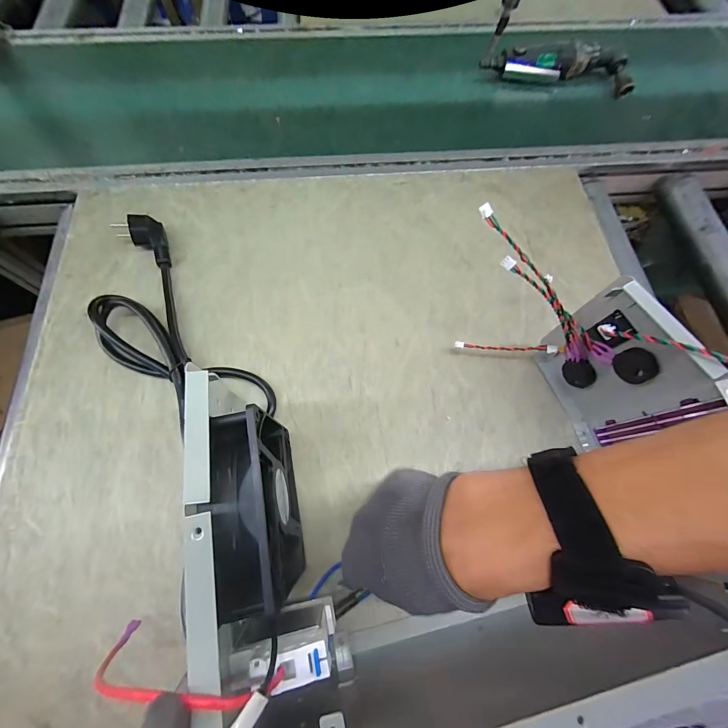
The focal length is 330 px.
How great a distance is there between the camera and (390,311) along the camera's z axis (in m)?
0.395

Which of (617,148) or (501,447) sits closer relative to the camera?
(501,447)

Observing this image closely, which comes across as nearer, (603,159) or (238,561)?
(238,561)

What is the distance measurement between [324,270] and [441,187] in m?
0.217

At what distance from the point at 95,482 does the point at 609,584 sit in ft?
1.363

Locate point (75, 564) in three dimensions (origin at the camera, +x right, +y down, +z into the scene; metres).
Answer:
(-0.263, 0.183, 0.302)

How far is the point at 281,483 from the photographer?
262 mm

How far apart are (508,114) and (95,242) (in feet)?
2.073

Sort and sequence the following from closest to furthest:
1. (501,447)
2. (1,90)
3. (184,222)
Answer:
(501,447)
(184,222)
(1,90)

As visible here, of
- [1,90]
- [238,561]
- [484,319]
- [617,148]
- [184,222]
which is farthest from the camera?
[1,90]

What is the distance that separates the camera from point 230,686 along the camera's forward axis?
0.193 m

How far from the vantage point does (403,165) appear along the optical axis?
1.595 ft

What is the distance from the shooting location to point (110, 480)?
329 mm

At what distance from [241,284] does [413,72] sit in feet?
1.566

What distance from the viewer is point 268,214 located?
0.441 m

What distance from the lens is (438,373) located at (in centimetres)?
36.9

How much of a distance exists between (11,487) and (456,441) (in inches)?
17.43

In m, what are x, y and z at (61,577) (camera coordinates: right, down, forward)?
(-0.274, 0.194, 0.300)

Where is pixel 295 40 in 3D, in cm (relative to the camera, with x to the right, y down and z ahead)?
(-12.1, -57.2, 58.4)

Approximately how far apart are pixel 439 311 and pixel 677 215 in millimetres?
436

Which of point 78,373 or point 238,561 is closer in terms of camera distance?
point 238,561

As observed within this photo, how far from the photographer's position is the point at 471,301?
39.8 cm

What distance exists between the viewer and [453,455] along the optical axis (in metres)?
0.338
